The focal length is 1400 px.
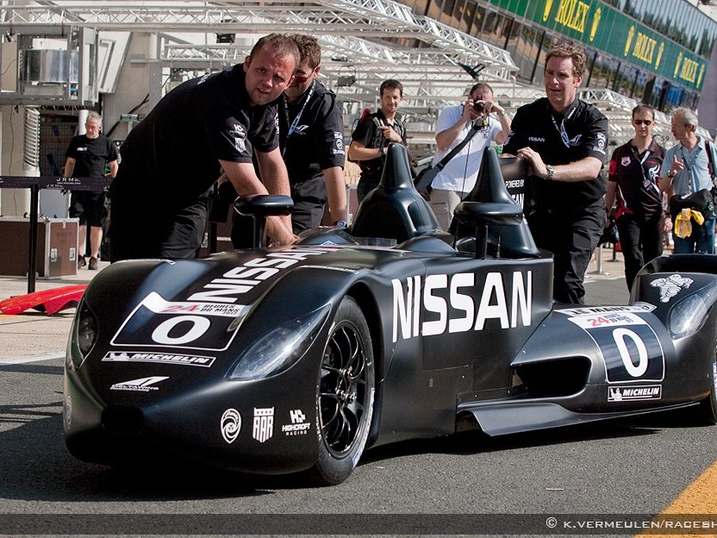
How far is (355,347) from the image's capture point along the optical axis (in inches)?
170

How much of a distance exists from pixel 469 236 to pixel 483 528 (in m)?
1.94

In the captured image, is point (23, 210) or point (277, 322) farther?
point (23, 210)

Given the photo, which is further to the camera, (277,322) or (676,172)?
(676,172)

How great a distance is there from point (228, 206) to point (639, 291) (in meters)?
2.02

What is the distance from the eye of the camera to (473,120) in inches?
386

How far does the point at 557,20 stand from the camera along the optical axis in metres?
43.2

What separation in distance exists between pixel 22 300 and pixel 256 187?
17.0 feet

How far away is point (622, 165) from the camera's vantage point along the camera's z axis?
33.3ft

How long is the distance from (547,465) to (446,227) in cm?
543

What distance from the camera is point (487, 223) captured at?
514cm

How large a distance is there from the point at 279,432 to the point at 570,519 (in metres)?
0.84

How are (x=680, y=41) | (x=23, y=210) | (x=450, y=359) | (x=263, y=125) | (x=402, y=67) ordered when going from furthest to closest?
(x=680, y=41), (x=402, y=67), (x=23, y=210), (x=263, y=125), (x=450, y=359)

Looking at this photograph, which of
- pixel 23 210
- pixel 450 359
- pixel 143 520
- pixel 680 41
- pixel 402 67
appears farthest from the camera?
pixel 680 41

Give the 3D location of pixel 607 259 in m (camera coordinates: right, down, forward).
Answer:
(4.40, -0.16, 24.77)

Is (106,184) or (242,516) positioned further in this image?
(106,184)

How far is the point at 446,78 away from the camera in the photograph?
28.4m

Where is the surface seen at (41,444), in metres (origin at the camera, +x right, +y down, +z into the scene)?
(-1.10, 0.61, 4.88)

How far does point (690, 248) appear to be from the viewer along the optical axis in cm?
1146

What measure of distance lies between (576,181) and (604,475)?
267cm

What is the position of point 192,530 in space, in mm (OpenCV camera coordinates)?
(-423, 666, 3570)

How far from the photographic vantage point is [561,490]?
430 centimetres

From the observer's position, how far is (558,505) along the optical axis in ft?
13.3
